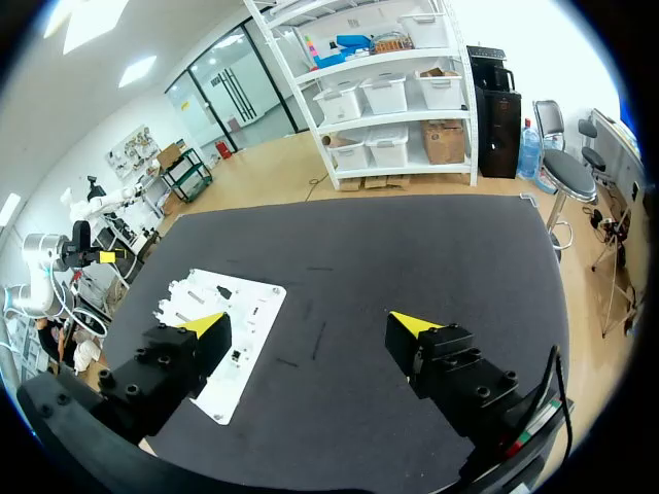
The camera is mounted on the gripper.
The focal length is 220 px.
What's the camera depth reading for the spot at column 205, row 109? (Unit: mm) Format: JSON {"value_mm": 3006}
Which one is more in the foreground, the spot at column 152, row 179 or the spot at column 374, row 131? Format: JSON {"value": "spot at column 374, row 131"}
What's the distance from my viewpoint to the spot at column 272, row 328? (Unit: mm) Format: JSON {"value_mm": 318}
